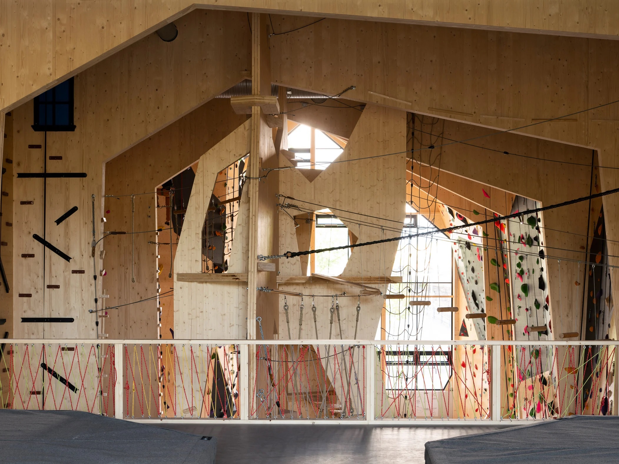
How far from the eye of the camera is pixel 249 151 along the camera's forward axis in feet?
23.0

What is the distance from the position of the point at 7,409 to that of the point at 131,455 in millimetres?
1775

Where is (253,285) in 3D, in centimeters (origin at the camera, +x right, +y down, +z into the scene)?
(-56, 54, 677)

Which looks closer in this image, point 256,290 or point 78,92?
point 256,290

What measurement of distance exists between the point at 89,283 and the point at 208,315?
1642 millimetres

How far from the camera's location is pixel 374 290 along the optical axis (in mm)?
8055

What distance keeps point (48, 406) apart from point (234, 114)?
459 cm

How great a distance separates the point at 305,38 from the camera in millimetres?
8159

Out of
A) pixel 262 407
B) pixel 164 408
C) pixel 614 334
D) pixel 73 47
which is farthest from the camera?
pixel 164 408

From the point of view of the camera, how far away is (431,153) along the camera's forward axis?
9.48 m

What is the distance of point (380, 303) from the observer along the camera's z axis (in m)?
8.26

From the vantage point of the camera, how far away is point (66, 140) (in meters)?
8.02

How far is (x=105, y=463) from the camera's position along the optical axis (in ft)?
11.9

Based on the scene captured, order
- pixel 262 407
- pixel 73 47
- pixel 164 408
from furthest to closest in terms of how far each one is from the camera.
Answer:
1. pixel 164 408
2. pixel 262 407
3. pixel 73 47

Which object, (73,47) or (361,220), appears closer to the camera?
(73,47)

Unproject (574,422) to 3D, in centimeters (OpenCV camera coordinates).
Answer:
(183, 131, 462)

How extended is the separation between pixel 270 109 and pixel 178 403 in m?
3.32

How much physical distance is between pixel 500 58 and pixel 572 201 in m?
3.05

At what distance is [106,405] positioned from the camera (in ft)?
28.8

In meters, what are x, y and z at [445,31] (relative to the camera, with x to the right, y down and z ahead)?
(1.65, -2.44, 8.18)

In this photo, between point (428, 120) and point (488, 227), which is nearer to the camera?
point (428, 120)

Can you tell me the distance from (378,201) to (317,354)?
80.8 inches

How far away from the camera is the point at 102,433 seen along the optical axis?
430 centimetres
